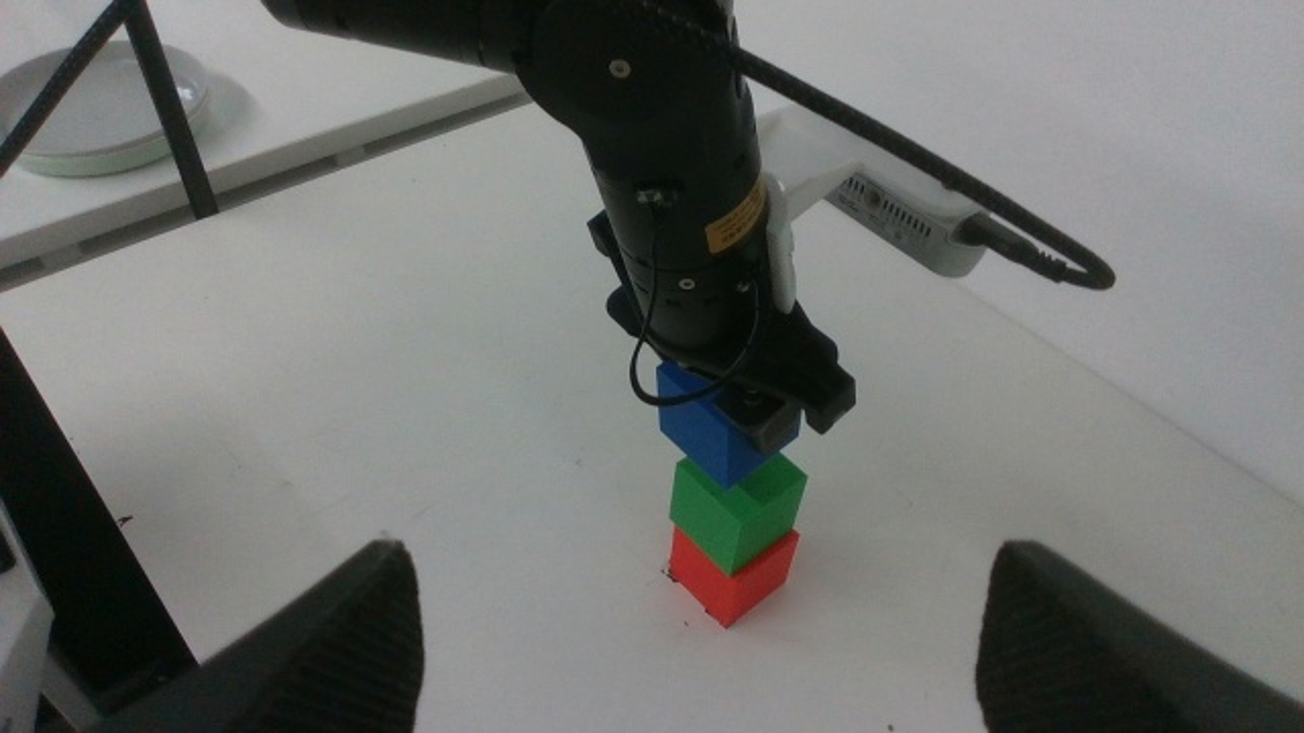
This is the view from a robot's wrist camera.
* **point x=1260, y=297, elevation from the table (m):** 0.124
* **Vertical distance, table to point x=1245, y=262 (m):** 0.141
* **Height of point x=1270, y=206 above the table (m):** 0.180
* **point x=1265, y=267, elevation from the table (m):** 0.144
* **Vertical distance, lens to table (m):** 0.488
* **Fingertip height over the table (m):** 0.381
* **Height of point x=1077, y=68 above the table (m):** 0.199
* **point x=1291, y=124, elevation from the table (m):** 0.228
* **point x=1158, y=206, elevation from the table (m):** 0.144
